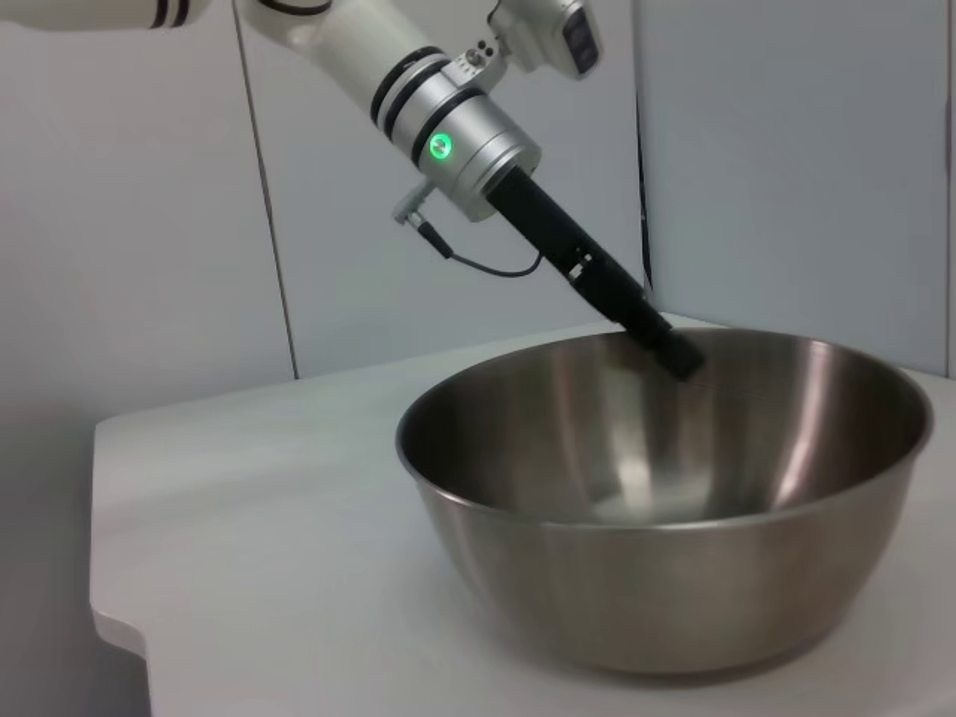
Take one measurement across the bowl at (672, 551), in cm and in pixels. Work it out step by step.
True span ≈ 18.1 cm
Edges: (424, 502), (902, 502)
Apparent span = 902 - 424 = 478 px
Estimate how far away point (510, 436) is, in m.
0.488
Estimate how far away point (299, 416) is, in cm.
76.3
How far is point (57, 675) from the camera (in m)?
0.836
